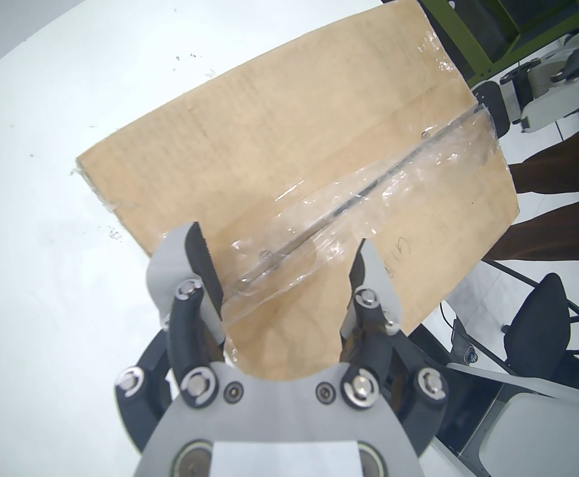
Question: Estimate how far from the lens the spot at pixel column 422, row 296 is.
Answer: About 0.18 metres

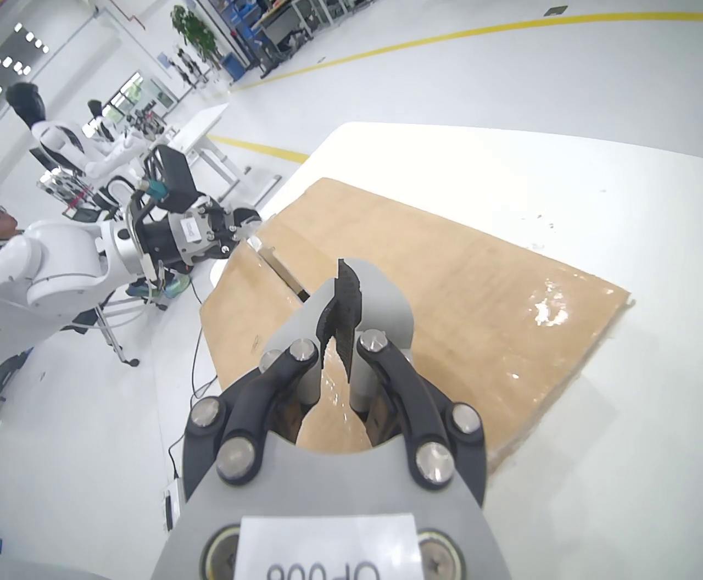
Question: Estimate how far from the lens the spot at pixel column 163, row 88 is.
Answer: About 5.37 metres

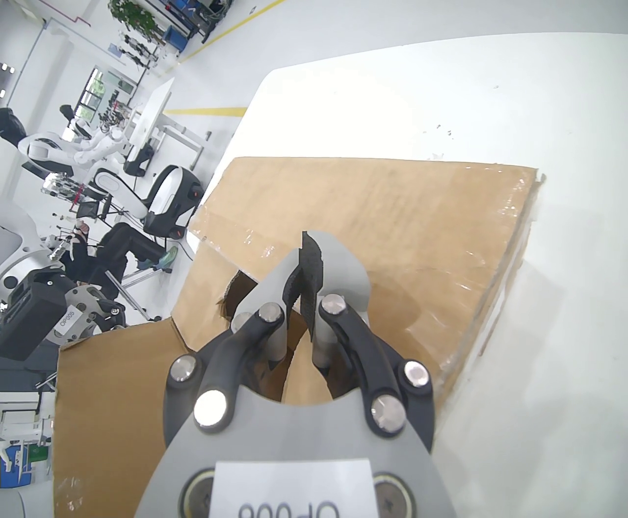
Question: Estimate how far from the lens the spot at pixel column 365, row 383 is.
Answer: About 0.06 metres

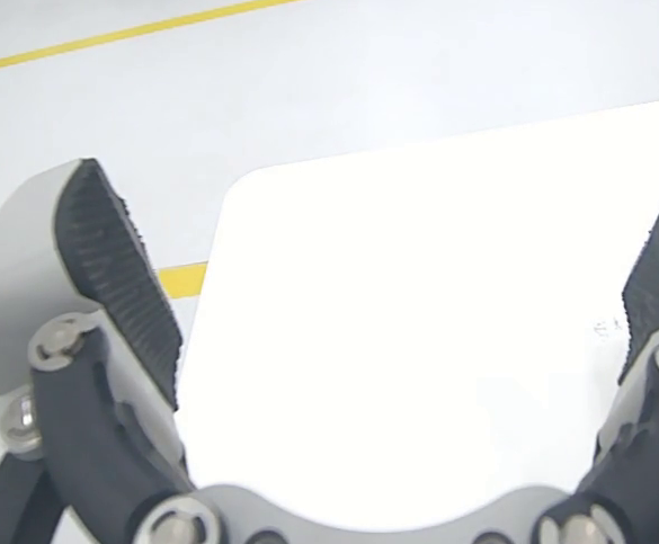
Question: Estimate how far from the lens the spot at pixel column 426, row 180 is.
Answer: About 0.62 metres

